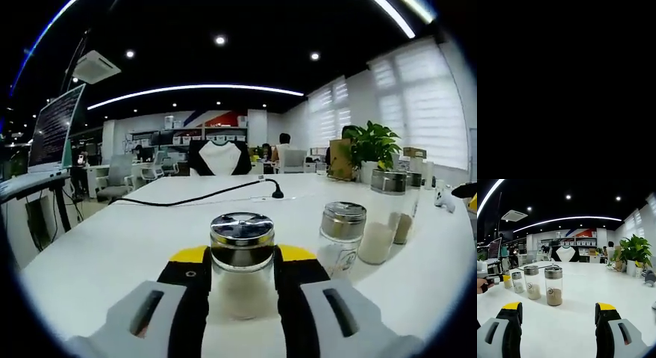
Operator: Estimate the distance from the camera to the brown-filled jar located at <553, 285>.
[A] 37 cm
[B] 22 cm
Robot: B
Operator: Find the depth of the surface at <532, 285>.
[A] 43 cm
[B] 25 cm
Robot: B
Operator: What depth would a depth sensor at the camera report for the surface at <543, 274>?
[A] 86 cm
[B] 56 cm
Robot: B
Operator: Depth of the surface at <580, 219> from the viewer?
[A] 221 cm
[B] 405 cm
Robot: B
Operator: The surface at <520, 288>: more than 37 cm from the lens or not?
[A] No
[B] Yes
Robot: A
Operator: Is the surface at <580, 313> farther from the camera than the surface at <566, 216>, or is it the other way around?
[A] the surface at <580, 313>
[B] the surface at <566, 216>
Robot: B
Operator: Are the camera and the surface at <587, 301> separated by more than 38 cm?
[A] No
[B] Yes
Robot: A
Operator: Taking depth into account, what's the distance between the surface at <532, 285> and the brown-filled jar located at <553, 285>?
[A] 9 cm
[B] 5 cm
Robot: A
